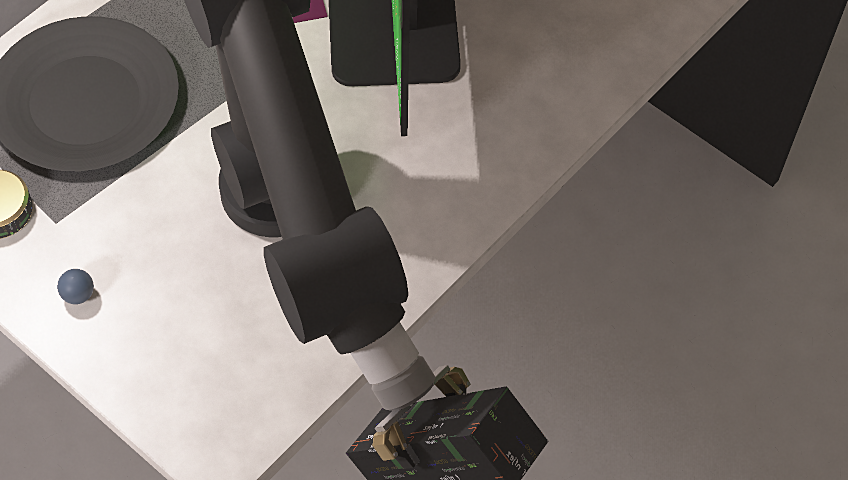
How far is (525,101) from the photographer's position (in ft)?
6.821

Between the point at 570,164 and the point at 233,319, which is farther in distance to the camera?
the point at 570,164

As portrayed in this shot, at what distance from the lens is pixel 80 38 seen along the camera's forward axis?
2103 mm

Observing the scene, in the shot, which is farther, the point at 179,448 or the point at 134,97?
the point at 134,97

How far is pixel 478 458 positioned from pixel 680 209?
1.615 metres

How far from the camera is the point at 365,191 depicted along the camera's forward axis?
2.003 meters

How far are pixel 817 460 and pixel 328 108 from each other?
4.090 ft

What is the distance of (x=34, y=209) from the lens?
1.981m

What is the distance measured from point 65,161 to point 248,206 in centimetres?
26.3

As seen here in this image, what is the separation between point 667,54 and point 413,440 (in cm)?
75.8

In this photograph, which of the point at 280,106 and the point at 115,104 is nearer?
the point at 280,106

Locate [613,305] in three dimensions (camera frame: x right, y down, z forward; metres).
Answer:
(0.353, 0.122, 2.974)

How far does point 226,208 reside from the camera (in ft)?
6.440

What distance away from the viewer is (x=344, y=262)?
1556mm

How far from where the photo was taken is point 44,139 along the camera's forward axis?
79.78 inches

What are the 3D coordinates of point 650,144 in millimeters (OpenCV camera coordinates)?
(449, -189, 3162)

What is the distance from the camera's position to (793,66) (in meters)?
2.828
